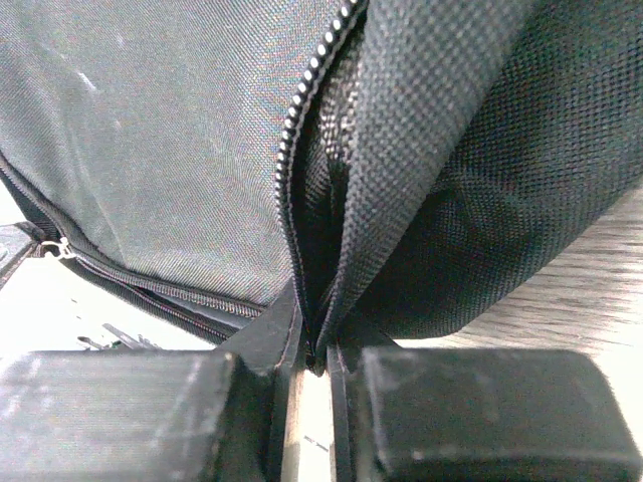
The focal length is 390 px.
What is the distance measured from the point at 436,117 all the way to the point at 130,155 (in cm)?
16.4

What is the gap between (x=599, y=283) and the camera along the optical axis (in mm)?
93

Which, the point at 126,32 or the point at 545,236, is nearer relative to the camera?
the point at 545,236

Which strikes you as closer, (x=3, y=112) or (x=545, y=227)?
(x=545, y=227)

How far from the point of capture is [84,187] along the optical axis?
206mm

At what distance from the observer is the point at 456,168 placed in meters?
0.094

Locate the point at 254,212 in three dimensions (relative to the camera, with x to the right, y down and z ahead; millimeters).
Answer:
(-27, -11, 155)

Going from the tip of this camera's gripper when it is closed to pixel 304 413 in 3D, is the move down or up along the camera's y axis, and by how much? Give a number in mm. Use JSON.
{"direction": "down", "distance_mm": 72}

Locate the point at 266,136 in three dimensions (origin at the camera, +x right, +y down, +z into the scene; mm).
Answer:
(-20, -37, 140)

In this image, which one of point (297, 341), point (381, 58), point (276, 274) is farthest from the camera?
point (276, 274)

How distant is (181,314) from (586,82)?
178mm

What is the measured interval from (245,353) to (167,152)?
12.8 centimetres

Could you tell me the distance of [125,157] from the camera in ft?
0.621

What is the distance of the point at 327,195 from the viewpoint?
0.288 feet

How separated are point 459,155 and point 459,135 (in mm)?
18

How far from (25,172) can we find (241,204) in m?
0.141

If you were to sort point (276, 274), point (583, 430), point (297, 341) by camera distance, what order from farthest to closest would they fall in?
1. point (276, 274)
2. point (297, 341)
3. point (583, 430)

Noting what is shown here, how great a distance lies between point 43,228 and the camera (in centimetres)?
21.4

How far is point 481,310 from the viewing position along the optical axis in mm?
107

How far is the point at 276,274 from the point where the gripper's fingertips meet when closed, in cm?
1.7

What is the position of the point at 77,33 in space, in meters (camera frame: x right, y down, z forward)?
(-0.114, -0.096, 0.180)

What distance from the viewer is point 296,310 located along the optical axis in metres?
0.108

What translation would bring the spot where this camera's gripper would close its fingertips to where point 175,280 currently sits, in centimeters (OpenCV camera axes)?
(-6.7, 0.1, 3.5)

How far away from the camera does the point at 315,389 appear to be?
7.57 inches

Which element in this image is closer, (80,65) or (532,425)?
(532,425)

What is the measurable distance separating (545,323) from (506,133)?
5.3cm

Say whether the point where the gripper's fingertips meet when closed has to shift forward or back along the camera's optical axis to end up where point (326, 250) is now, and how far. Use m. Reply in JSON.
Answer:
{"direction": "back", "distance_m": 0.054}
